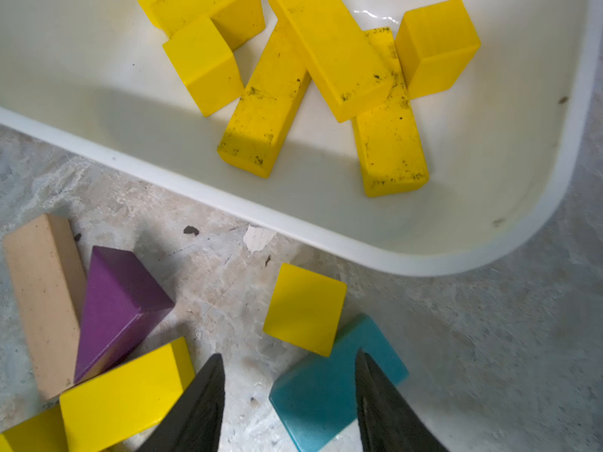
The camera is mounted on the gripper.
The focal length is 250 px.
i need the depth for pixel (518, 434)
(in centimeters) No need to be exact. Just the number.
13

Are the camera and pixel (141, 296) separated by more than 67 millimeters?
yep

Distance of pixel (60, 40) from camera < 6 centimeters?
nope

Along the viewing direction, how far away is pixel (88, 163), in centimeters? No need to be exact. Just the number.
16

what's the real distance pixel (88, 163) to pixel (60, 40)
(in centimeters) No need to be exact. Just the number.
6

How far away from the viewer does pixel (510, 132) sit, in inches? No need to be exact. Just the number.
4

